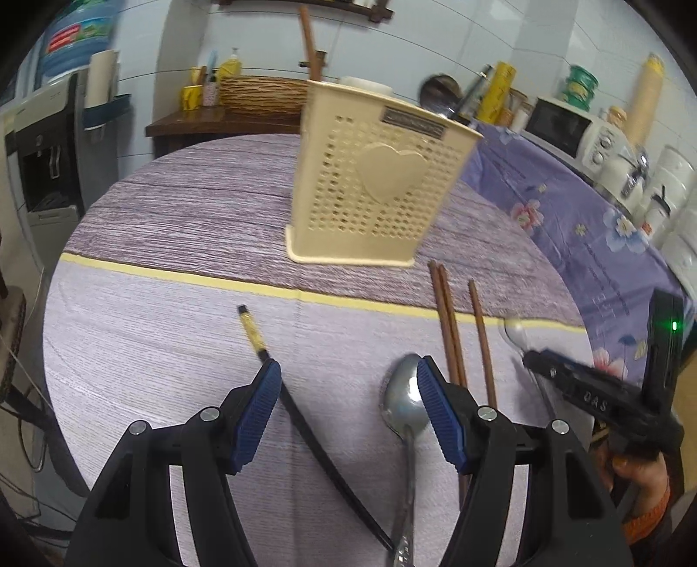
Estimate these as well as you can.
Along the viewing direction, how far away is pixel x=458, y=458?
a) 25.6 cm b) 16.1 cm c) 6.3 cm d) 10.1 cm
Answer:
c
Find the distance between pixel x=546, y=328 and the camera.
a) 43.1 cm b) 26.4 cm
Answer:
b
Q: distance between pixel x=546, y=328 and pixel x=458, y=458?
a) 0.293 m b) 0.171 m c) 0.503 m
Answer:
a
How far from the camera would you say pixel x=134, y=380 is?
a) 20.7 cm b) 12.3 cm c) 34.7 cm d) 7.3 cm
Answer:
b
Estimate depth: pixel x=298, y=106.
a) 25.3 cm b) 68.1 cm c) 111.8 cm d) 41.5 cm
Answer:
b
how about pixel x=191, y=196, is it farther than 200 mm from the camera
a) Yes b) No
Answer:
a
